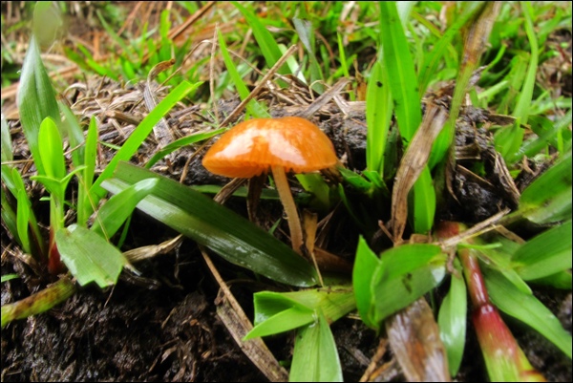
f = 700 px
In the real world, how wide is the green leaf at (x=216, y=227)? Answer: 0.009 m.
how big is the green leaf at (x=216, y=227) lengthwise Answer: 0.049 m.
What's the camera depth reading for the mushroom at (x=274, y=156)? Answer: 0.133 m.
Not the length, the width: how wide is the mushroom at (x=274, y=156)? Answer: 0.026 m.
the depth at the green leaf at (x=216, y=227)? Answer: 0.151 m.
